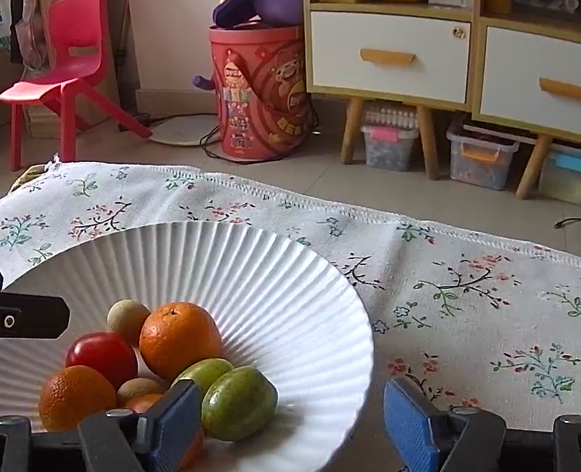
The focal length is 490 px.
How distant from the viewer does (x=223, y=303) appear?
0.271 metres

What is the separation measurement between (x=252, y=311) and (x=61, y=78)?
1.319m

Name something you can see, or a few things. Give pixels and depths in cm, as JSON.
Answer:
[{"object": "red tomato", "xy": [101, 358], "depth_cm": 21.7}, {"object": "tan round fruit", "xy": [127, 321], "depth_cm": 24.2}, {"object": "floral tablecloth", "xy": [529, 354], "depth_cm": 25.4}, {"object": "white ribbed plate", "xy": [230, 248], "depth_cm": 29.0}]

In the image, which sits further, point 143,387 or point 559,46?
point 559,46

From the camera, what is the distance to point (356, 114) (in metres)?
1.173

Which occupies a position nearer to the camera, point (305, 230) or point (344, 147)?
point (305, 230)

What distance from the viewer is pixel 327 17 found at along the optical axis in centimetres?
103.5

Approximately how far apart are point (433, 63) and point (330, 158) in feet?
1.287

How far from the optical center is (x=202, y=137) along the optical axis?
1.430 m

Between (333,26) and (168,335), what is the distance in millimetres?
978

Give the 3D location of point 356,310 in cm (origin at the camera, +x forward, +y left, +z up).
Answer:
(22.8, -3.1, -3.5)

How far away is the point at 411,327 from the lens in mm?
275

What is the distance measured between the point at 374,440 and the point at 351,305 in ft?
0.214

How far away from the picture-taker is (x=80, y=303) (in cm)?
26.7

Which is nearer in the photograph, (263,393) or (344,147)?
(263,393)

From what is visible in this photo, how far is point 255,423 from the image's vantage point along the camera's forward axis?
186 mm

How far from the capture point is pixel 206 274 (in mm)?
284

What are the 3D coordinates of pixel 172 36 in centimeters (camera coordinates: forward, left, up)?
(153.9, 39.4, 67.7)
